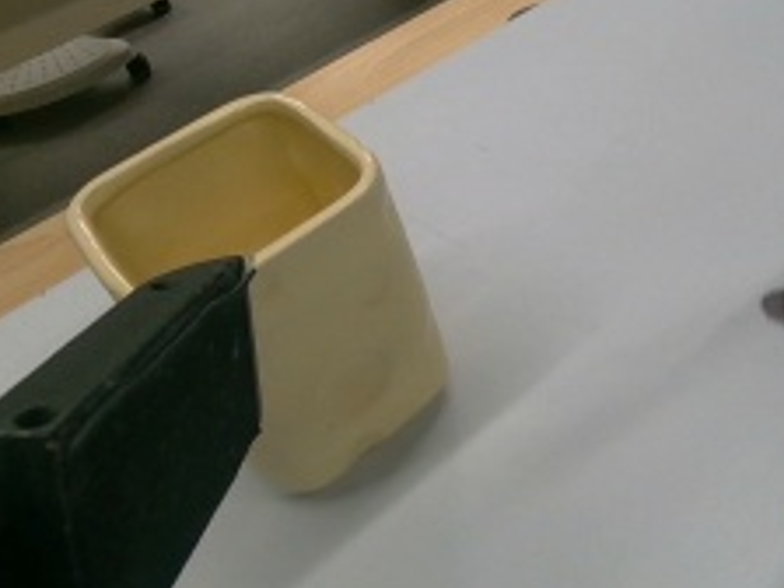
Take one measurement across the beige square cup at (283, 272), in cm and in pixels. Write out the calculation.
Real size ≈ 12.8 cm
Opposite edges: (170, 138), (408, 422)
Apparent size = √((408 − 170)² + (422 − 138)²) = 371 px
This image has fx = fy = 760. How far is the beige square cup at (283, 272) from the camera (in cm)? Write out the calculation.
Distance from the camera = focal length × real size / apparent size = 760 × 12.8 / 371 = 26.2 cm
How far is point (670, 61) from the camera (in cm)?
43.3
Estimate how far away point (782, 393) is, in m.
0.273
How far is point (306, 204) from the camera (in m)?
0.292
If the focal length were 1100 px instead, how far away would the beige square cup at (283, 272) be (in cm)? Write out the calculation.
Distance from the camera = focal length × real size / apparent size = 1100 × 12.8 / 371 = 38.0 cm
